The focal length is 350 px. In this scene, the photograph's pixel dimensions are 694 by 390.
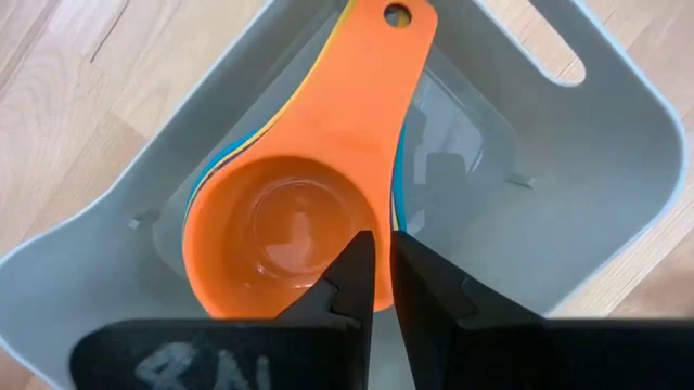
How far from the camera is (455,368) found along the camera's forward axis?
6.0 centimetres

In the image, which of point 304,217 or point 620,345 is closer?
point 620,345

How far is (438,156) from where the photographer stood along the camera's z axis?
18.0cm

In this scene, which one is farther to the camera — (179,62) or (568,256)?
(179,62)

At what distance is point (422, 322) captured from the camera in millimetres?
76

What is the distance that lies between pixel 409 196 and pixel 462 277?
10.7cm

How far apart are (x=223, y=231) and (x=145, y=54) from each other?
0.391 feet

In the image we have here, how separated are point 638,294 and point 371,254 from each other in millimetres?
187

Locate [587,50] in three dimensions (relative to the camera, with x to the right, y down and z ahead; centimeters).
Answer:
(7.1, -4.3, 10.2)

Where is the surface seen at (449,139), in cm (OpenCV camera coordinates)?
(5.3, -2.9, 17.9)

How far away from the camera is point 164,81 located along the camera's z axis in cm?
17.7

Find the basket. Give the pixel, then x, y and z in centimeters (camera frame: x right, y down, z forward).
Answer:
[607, 206], at (8.9, 0.4, 11.9)

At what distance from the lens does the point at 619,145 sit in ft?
0.388

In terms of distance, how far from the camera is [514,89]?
149 mm

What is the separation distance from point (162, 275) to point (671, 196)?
209 mm

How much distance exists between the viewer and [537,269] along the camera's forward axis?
128 millimetres

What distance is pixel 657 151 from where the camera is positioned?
4.14 inches

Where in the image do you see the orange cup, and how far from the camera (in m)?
[288,234], 0.129 m

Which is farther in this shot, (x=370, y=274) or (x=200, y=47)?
(x=200, y=47)
